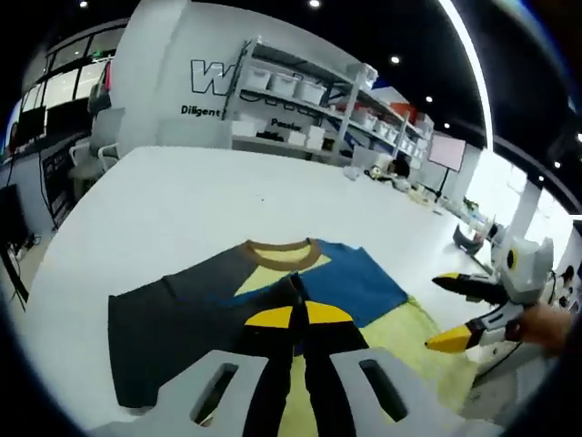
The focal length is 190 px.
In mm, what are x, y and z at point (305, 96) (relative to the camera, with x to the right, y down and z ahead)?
(108, -1390, 1884)

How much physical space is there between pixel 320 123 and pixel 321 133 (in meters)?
0.607

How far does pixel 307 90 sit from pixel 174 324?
7.643 feet

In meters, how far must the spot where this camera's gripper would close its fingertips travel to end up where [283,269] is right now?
0.157

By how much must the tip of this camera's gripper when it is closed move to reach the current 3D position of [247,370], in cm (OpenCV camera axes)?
(-1.3, 0.0, -7.6)

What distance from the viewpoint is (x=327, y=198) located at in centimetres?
62.6

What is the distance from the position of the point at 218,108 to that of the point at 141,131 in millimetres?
1040

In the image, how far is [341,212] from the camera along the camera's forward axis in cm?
55.7

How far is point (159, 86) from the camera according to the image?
141.9 centimetres

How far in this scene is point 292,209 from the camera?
0.480 m

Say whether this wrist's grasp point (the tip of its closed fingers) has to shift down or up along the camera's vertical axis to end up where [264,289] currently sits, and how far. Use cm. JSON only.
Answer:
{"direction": "down", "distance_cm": 4.1}

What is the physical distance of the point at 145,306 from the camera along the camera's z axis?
146 mm

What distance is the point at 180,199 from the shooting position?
369 mm

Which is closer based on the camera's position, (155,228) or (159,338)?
(159,338)

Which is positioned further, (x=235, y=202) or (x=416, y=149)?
(x=416, y=149)

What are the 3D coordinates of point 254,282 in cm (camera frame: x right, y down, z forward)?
(-5.5, 8.5, 24.2)

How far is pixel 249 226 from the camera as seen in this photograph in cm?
36.3

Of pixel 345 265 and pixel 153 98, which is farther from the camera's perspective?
pixel 153 98

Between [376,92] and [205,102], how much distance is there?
10.432ft

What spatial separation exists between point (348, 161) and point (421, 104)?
3.177m

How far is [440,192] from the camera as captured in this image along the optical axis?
5.956 feet

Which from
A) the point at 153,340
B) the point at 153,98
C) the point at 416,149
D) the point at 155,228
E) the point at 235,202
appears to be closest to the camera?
the point at 153,340

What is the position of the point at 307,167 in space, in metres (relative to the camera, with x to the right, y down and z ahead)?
(0.065, -0.274, 1.009)

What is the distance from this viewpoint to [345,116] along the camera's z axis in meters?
2.307

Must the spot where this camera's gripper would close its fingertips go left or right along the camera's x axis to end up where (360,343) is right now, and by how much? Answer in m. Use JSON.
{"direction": "right", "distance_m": 0.028}

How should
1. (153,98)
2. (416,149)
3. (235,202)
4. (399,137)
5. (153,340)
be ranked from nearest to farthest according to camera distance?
(153,340) → (235,202) → (153,98) → (399,137) → (416,149)

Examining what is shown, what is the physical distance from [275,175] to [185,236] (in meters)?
0.478
